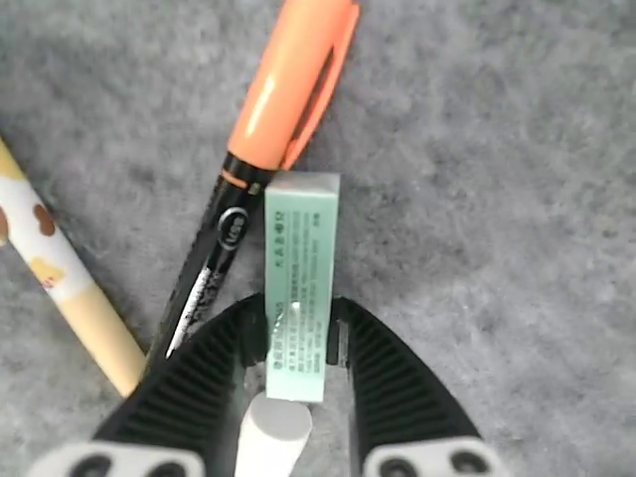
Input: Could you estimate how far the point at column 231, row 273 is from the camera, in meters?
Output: 0.127 meters
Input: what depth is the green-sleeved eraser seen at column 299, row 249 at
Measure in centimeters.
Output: 10.9 centimeters
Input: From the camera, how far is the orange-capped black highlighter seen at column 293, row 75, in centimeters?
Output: 9.6 centimeters
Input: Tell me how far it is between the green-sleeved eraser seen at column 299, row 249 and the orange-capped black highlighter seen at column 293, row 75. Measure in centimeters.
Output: 4.0 centimeters
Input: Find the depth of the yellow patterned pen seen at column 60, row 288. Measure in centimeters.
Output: 12.1 centimeters
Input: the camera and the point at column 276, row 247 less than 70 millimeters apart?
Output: no
